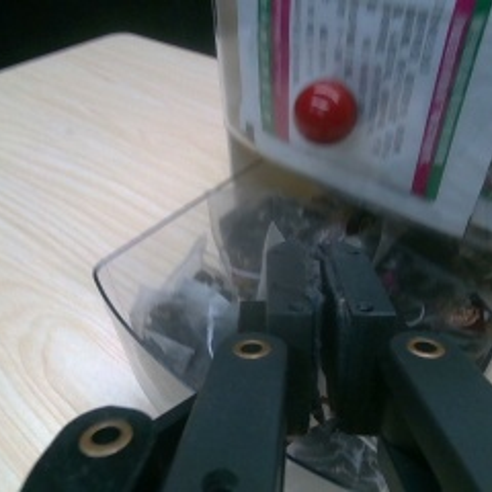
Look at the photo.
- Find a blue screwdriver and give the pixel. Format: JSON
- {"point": null}
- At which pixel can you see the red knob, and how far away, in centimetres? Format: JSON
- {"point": [326, 111], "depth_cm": 11.4}
